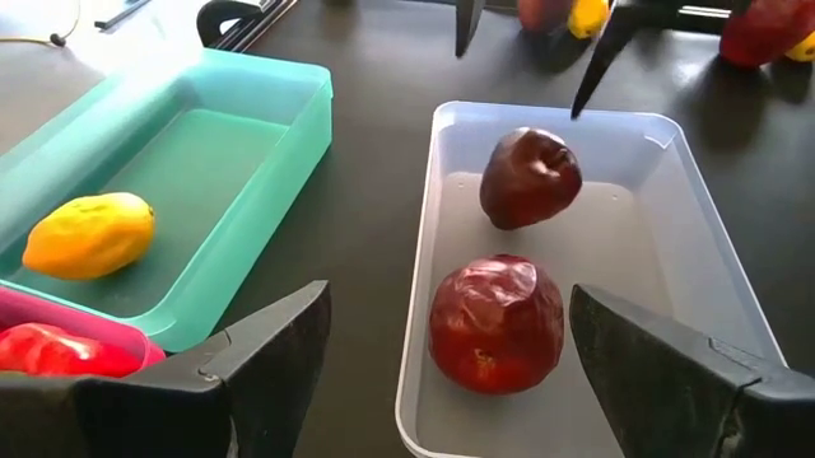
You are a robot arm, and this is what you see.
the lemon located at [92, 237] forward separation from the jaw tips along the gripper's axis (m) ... 0.153
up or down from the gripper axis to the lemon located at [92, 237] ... down
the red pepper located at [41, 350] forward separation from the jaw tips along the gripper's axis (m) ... 0.065
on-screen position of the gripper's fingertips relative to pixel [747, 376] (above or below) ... above
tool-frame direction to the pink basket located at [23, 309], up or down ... down
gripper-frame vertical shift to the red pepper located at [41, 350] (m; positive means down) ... 0.062
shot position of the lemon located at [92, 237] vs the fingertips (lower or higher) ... higher
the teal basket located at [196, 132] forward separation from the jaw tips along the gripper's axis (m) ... 0.309
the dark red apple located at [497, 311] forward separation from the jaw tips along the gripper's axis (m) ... 0.073
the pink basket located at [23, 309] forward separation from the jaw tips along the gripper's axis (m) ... 0.100
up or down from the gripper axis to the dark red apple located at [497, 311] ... down
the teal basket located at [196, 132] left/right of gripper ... left
